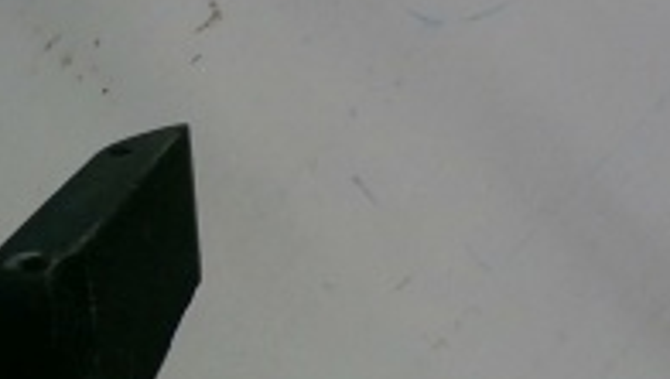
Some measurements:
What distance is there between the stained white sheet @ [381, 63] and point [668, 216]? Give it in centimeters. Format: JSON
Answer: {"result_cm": 12.8}
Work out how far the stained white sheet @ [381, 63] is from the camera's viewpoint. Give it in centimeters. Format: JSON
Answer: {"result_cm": 30.1}
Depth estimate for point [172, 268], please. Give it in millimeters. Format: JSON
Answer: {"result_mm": 97}
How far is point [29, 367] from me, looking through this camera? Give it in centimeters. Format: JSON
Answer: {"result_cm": 7.3}
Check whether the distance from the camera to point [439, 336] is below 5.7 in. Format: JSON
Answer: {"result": false}
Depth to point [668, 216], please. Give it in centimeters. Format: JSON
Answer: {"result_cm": 28.2}
